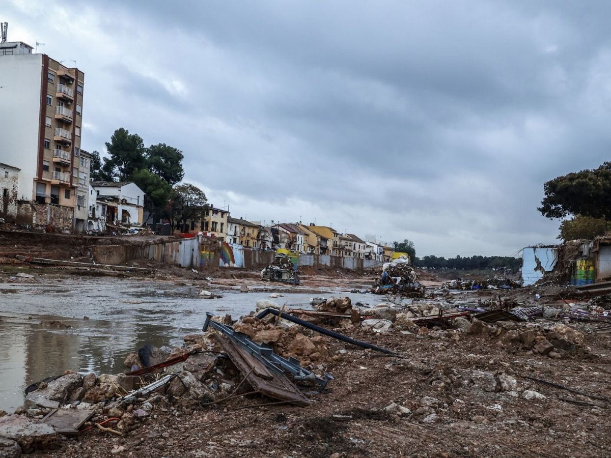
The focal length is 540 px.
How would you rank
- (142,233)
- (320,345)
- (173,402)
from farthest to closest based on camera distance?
1. (142,233)
2. (320,345)
3. (173,402)

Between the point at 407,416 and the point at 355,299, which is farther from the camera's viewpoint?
the point at 355,299

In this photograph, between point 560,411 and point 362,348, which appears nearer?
point 560,411

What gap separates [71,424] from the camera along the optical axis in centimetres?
450

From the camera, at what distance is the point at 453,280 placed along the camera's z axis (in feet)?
165

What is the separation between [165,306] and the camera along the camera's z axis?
18985mm

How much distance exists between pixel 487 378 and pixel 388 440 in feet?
8.65

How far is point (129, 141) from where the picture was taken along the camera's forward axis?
7572cm

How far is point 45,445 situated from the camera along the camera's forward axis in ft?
13.5

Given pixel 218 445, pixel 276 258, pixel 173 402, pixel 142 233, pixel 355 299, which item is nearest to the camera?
pixel 218 445

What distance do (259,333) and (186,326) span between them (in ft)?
18.9

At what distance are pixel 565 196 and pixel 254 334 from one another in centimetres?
3391

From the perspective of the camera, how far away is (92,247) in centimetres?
3918

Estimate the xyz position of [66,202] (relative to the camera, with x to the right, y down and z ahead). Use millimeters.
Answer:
(-23783, -2603, 52290)

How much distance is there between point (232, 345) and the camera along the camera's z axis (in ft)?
21.2

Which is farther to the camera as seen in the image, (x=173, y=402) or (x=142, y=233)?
(x=142, y=233)

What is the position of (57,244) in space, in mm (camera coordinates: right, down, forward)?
(-18113, 1139, 38392)

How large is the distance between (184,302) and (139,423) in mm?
16716

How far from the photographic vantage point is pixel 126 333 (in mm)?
11649

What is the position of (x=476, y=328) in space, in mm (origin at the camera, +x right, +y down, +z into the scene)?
(3358, 1963, 10909)

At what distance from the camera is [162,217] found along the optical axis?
72.8 metres

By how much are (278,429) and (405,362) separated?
11.6 ft

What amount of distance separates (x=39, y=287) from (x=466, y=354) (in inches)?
800
